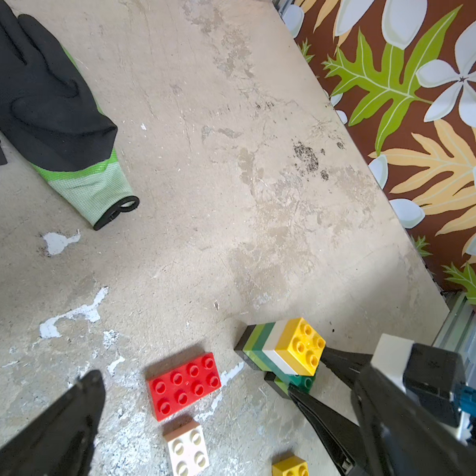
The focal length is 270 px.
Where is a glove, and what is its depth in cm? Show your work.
Position in the image: (50, 119)
Edges: (8, 139), (87, 86)
Size in pixels = √((87 - 8)² + (139 - 86)²) = 95 px
Actual size ≈ 9.3 cm
Distance from the camera = focal length × actual size / size in pixels = 270 × 9.3 / 95 = 26.4 cm
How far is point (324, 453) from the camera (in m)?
0.309
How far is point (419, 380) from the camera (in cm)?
16.1
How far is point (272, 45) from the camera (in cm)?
53.1
